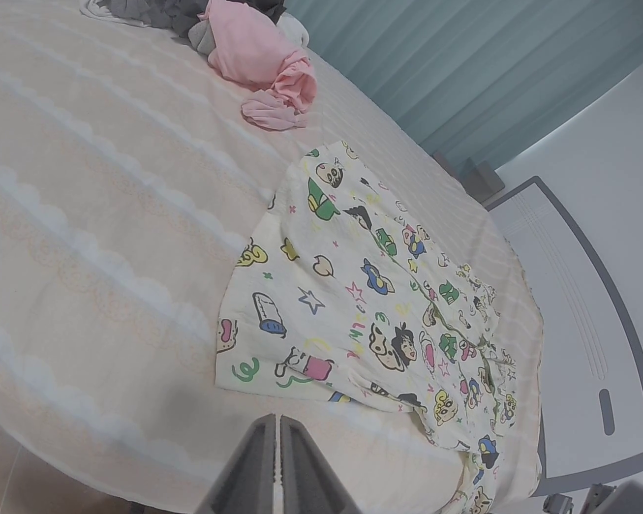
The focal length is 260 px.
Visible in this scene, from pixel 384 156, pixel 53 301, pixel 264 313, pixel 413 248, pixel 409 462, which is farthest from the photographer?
pixel 384 156

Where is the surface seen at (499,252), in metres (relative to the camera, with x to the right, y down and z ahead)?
(0.634, -0.031, 0.834)

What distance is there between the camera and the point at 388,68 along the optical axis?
127.2 centimetres

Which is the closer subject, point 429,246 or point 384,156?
point 429,246

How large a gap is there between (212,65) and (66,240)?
380 mm

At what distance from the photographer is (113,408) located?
0.297 feet

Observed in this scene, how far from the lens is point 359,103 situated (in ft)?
2.98

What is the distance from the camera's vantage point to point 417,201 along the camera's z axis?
637 mm

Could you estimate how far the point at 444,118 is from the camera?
1467 millimetres

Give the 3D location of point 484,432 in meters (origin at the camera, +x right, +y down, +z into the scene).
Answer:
(0.262, 0.253, 0.306)

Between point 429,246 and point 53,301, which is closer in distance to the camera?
point 53,301

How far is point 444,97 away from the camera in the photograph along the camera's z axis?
136.3cm

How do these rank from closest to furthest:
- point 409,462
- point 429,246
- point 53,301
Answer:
1. point 53,301
2. point 409,462
3. point 429,246

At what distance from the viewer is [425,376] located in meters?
0.28

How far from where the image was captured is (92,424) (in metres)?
0.08

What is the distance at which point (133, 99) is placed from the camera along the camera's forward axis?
0.658ft

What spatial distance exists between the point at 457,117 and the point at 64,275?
1909 mm

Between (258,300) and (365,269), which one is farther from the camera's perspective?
(365,269)

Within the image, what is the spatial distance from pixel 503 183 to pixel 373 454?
1.79 meters

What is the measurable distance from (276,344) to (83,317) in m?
0.12

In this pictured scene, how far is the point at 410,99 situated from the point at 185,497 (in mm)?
1796

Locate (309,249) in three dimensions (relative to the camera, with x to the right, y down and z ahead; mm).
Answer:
(-11, -7, 238)

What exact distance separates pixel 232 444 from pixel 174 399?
46 millimetres
